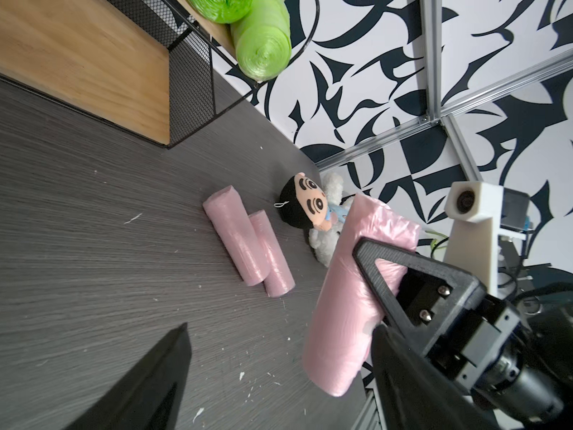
**Question:** If the goal is clearance from the outermost green roll @ (228, 14), is the correct sideways move for the gripper right or left?
**Answer:** Right

**Question:** Image-space vertical direction needed to move the pink roll @ (347, 314) onto the outermost green roll @ (228, 14): up or down?
**Answer:** Up

**Question:** With the outermost green roll @ (228, 14) as the goal, is the required motion of the pink roll @ (347, 314) to the left or to the right in the image?
**Answer:** Left

